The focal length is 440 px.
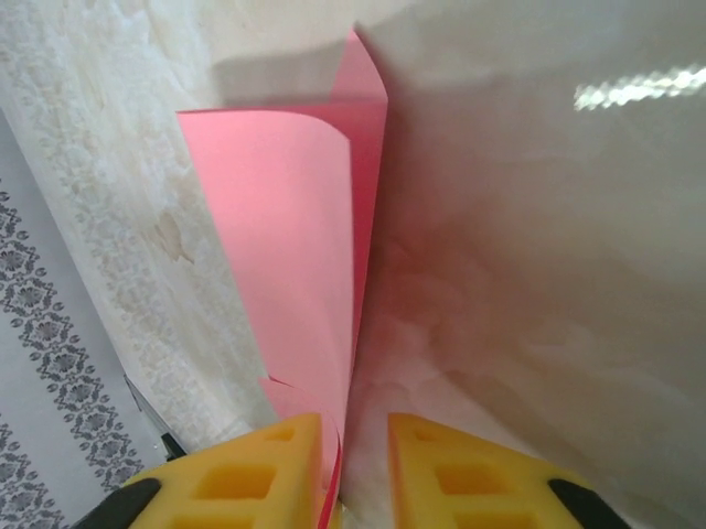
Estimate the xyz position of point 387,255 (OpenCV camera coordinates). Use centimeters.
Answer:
(0.8, -0.3, 9.9)

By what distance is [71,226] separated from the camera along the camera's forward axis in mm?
480

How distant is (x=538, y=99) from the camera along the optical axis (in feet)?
0.20

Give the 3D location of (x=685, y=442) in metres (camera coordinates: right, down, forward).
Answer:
(0.050, 0.026, 0.065)

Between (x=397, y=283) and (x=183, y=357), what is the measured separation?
249 millimetres

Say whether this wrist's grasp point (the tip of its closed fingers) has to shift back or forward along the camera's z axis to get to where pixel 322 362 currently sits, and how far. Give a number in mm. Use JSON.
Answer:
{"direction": "forward", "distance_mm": 43}

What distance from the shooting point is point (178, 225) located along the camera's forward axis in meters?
0.20

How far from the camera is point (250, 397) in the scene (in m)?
0.22

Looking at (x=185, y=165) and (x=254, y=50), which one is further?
(x=185, y=165)

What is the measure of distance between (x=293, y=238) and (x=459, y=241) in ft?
0.16

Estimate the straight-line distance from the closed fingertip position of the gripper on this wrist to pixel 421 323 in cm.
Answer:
2.8

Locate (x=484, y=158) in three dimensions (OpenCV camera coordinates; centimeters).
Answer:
(2.2, -1.8, 7.2)

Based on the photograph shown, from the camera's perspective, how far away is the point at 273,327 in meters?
0.15

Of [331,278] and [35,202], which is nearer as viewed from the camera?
[331,278]

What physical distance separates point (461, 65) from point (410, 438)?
0.06 m

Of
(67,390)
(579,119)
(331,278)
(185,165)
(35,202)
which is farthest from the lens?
(67,390)

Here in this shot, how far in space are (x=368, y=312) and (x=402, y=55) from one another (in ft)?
0.20

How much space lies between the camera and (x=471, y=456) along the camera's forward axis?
2.76 inches

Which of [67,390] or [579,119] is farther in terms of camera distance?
[67,390]

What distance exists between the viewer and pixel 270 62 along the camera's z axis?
104 mm

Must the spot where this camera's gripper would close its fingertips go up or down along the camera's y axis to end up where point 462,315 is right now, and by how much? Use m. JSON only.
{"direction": "up", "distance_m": 0.026}

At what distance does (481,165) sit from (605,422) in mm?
49

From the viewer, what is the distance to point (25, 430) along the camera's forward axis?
25.62 inches

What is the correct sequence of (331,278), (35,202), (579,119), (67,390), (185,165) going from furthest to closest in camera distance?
(67,390), (35,202), (185,165), (331,278), (579,119)

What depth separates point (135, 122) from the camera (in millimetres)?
190

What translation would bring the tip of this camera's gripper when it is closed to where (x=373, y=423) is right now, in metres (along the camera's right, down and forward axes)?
(0.006, 0.013, 0.042)

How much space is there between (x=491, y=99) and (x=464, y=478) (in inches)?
2.41
